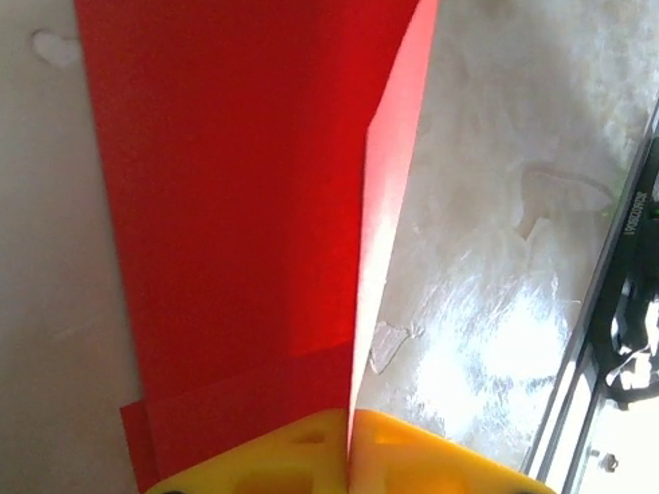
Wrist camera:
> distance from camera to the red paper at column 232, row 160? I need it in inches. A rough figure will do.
It's roughly 4 in from the lens.
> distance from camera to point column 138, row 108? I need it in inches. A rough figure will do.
It's roughly 4 in from the lens.
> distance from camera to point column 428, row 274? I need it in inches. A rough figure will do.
It's roughly 6 in from the lens.
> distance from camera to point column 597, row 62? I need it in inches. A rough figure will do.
It's roughly 11 in from the lens.
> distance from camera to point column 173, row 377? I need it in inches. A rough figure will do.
It's roughly 4 in from the lens.
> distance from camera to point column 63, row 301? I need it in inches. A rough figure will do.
It's roughly 3 in from the lens.
